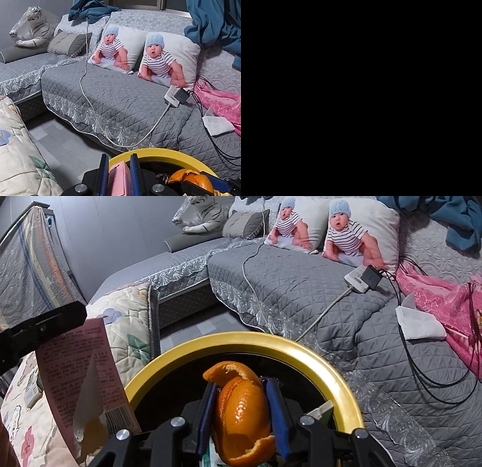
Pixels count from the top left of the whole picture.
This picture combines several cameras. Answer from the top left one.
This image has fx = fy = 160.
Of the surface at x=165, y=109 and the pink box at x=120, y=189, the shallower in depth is the pink box at x=120, y=189.
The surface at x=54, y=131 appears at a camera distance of 109.2 cm.
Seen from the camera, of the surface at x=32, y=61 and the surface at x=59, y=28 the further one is the surface at x=59, y=28.
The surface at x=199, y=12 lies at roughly 83.7 cm from the camera.
